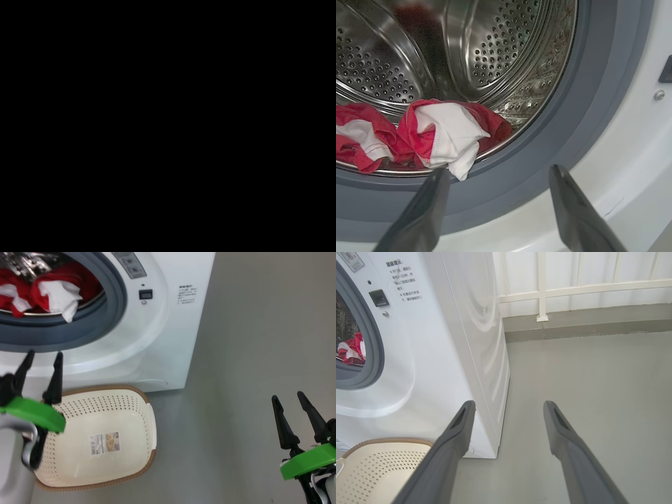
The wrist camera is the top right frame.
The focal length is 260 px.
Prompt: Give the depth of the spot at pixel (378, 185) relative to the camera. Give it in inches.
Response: 10.2 in

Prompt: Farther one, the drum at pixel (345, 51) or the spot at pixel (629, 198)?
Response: The drum at pixel (345, 51)

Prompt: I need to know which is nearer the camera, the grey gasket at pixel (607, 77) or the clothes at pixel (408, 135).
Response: The grey gasket

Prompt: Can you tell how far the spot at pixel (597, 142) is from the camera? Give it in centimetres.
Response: 22.7 cm

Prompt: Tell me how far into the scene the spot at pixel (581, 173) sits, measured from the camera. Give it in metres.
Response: 0.244 m

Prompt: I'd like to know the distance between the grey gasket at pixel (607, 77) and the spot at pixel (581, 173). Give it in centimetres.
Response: 9.8 cm

